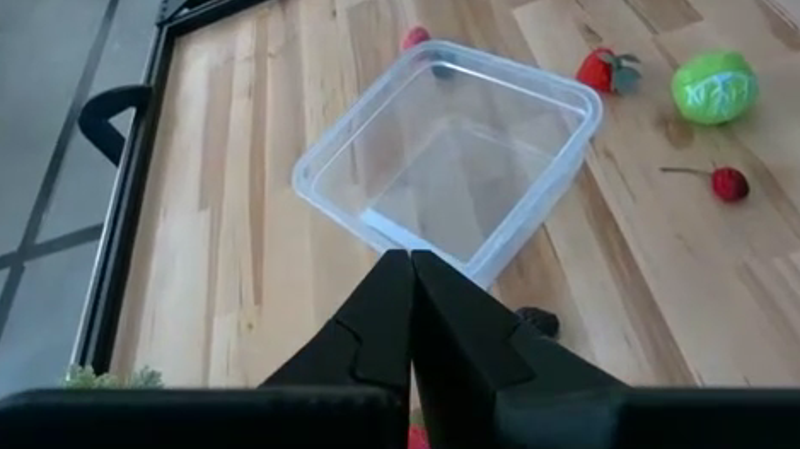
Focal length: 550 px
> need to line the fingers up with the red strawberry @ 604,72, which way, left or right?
right
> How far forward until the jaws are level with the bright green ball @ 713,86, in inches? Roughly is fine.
10 in
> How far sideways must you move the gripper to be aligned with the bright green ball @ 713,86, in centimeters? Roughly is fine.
right: 21 cm
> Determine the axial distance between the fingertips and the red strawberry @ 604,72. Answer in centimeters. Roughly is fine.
33 cm
